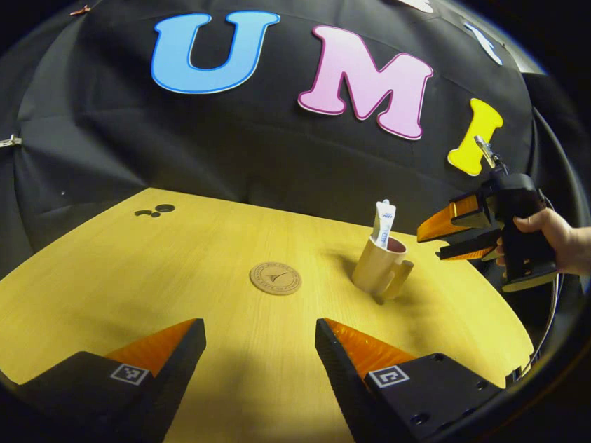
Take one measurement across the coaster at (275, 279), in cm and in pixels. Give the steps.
True size: about 8.7 cm
Opposite edges: (249, 278), (301, 278)
Size in the image = 301 - 249 = 52 px
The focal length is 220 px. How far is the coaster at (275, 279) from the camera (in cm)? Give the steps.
Depth = focal length * true size / size in the image = 220 * 8.7 / 52 = 36.8 cm
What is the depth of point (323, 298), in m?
0.328
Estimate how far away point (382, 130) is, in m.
0.485
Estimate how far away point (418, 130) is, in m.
0.462
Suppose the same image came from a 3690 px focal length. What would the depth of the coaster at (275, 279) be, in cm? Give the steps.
Depth = focal length * true size / size in the image = 3690 * 8.7 / 52 = 617.4 cm
